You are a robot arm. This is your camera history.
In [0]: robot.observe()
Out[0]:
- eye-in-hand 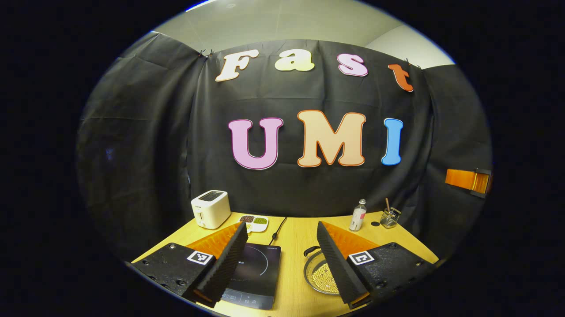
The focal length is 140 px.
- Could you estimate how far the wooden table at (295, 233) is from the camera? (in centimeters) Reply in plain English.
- From the lens, the wooden table at (295, 233) is about 57.6 cm away.
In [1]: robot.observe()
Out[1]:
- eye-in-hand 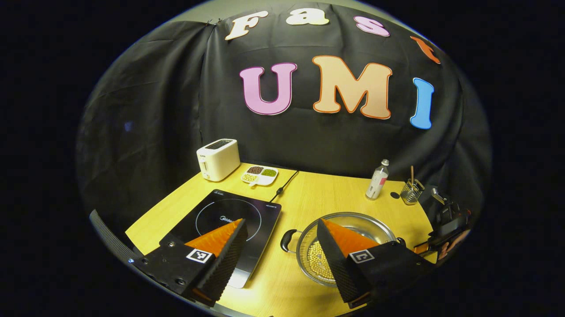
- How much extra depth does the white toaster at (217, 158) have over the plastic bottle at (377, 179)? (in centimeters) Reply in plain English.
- Relative to the plastic bottle at (377, 179), the white toaster at (217, 158) is further back by 12.8 cm.
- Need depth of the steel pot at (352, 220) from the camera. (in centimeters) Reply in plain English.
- The depth at the steel pot at (352, 220) is 33.5 cm.
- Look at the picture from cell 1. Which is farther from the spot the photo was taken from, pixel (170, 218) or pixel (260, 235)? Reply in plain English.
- Between pixel (170, 218) and pixel (260, 235), the greater distance from the camera belongs to pixel (170, 218).
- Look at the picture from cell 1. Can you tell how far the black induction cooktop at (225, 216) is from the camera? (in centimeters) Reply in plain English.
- The black induction cooktop at (225, 216) has a depth from the camera of 35.6 cm.
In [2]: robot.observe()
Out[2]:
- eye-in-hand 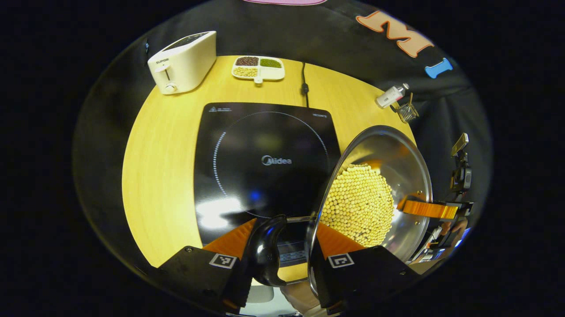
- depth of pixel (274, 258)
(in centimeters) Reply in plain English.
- Pixel (274, 258) is at a depth of 8.4 cm.
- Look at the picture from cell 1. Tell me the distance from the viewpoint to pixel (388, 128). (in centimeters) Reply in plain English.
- Relative to the camera, pixel (388, 128) sits at a depth of 46.8 cm.
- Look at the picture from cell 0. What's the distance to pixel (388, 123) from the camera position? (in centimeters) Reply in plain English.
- Relative to the camera, pixel (388, 123) sits at a depth of 59.1 cm.
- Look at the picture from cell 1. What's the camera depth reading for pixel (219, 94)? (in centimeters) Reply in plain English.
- From the lens, pixel (219, 94) is about 65.0 cm away.
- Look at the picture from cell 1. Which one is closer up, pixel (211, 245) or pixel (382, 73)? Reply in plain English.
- Of pixel (211, 245) and pixel (382, 73), the camera is closer to pixel (211, 245).
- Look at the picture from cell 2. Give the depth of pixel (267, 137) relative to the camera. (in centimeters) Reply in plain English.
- Pixel (267, 137) has a depth from the camera of 23.5 cm.
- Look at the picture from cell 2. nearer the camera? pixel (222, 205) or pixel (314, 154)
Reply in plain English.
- In the comparison between pixel (222, 205) and pixel (314, 154), the closer to the camera is pixel (222, 205).
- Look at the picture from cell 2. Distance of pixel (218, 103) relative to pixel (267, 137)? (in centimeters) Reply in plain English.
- A straight line from pixel (267, 137) to pixel (218, 103) would be 12.4 cm long.
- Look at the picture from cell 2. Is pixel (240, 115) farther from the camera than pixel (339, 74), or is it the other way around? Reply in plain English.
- Between pixel (240, 115) and pixel (339, 74), the greater distance from the camera belongs to pixel (339, 74).
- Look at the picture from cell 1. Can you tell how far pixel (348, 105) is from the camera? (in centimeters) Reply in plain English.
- The estimated depth of pixel (348, 105) from the camera is 47.6 cm.
